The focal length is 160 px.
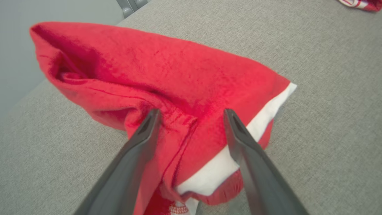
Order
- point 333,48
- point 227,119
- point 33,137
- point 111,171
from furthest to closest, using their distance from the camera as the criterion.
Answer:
point 33,137 → point 333,48 → point 227,119 → point 111,171

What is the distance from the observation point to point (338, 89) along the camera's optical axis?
0.177 metres

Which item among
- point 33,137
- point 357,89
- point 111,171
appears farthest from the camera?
point 33,137

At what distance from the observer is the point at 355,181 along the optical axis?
0.149m

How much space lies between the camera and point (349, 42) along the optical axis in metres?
0.196

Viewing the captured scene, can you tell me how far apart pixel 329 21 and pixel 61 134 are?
15.55 inches

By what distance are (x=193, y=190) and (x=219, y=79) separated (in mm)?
76

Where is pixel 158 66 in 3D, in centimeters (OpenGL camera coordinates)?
(-2.2, 2.7, -10.6)

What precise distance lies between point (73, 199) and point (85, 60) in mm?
166

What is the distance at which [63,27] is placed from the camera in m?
0.095

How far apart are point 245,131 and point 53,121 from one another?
10.60 inches

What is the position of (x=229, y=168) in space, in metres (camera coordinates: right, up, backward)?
(0.022, -0.035, -0.095)

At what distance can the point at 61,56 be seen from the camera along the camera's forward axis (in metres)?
0.094

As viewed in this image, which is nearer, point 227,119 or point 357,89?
point 227,119

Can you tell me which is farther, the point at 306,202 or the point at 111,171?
the point at 306,202

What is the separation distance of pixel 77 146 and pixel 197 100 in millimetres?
181

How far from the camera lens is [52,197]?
180 millimetres

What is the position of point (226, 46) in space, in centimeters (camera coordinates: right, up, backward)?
(4.8, 8.4, -22.0)

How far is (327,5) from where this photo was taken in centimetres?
22.3

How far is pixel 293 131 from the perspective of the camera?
167 millimetres

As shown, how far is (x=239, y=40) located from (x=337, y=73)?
0.398 feet

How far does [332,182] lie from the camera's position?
15.0cm
